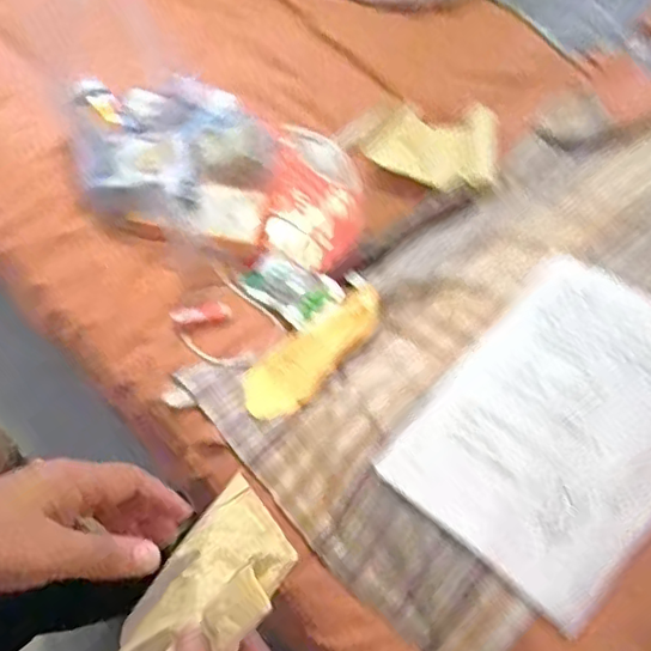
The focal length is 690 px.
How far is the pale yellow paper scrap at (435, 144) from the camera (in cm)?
87.9
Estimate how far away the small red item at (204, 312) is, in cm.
78.0
